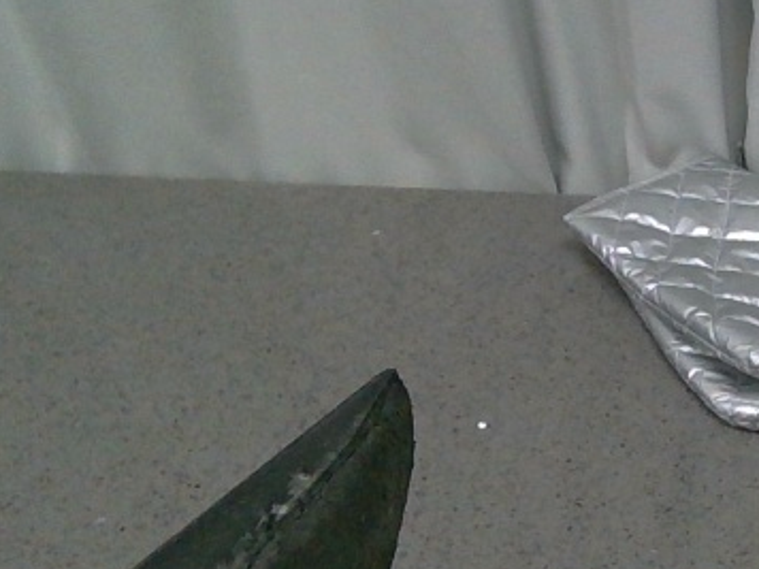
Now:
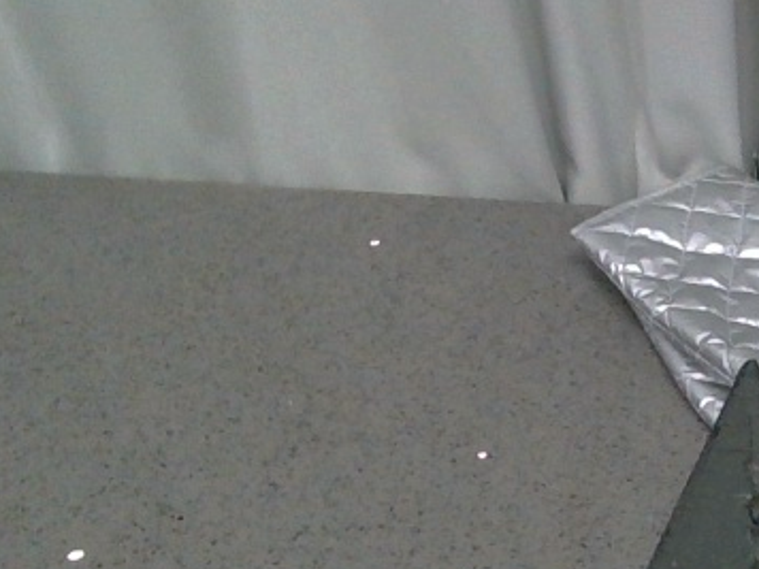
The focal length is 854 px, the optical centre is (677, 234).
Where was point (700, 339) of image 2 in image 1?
[687, 313]
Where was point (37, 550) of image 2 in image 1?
[63, 516]
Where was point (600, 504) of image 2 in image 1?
[594, 467]
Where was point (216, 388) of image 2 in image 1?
[227, 368]
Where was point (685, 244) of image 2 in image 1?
[673, 227]
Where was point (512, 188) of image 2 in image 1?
[507, 180]
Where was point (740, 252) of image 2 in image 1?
[726, 234]
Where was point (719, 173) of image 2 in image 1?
[706, 162]
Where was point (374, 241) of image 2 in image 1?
[375, 231]
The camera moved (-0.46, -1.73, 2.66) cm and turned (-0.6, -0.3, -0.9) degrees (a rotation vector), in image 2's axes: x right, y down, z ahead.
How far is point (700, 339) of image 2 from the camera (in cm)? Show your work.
Same point in image 1: (687, 313)
Lens distortion: small
Without the rotation = (687, 313) rotated by (0.6, 0.3, 0.9) degrees = (690, 304)
Disparity in y = 304 − 339 = -35 px
Pixels from centre = 304 − 234 = 70 px
Depth = (focal length × move down − pixels from centre × move ahead) ÷ disparity = (854 × (-1.73) − 70 × 2.66) ÷ (-35) = (-1477.42 − 186.2) ÷ (-35) = -1663.62 ÷ (-35) = 47.5 cm
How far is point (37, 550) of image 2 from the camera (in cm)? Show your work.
Same point in image 1: (63, 516)
Lens distortion: too large to triangulate
Depth by eye ≈ 39.9 cm
